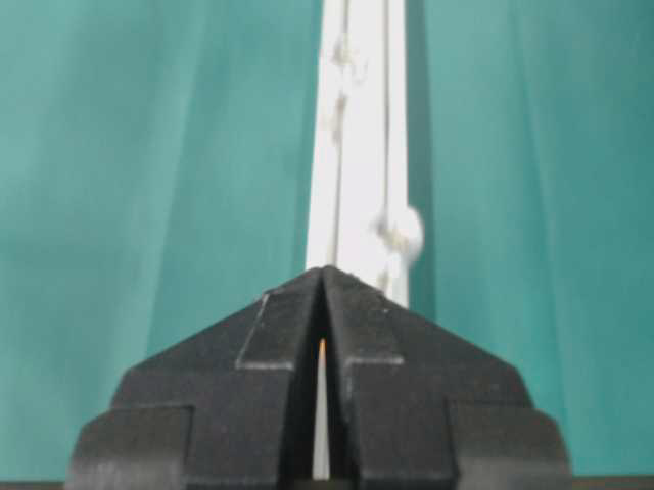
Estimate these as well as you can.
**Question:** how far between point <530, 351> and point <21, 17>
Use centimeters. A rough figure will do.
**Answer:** They're about 42 cm apart.

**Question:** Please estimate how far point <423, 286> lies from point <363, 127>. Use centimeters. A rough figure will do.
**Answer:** roughly 11 cm

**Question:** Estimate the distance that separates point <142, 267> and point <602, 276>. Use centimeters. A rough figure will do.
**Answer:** I get 28 cm.

